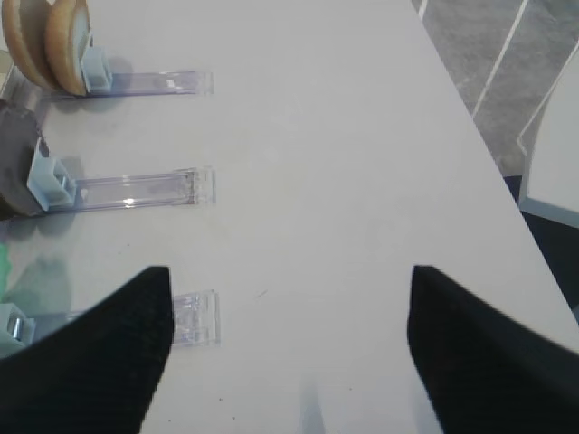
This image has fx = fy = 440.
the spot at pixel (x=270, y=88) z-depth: 445 millimetres.
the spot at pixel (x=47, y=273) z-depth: 305 millimetres.
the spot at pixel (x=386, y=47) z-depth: 499 millimetres.
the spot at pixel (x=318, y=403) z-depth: 272 millimetres.
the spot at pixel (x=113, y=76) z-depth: 429 millimetres.
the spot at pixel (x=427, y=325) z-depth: 108 millimetres.
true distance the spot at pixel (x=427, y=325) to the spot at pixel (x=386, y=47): 447 millimetres.
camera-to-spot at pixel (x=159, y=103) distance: 417 millimetres.
